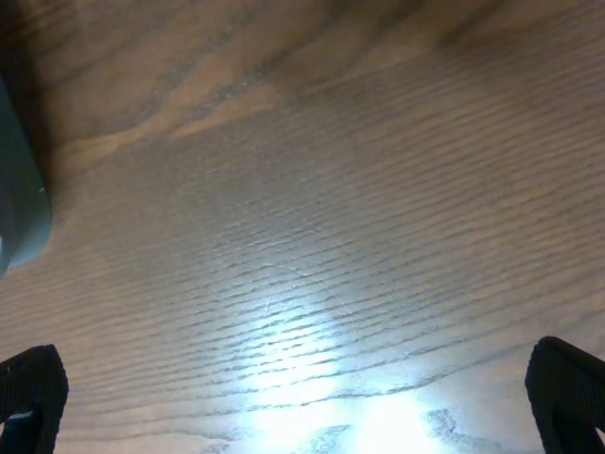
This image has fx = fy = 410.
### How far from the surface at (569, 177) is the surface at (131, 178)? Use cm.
22.4

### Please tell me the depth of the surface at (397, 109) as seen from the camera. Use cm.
19.6

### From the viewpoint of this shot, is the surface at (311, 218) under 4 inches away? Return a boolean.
false

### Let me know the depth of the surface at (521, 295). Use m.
0.202

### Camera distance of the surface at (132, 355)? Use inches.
9.9

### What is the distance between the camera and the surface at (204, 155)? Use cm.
21.9

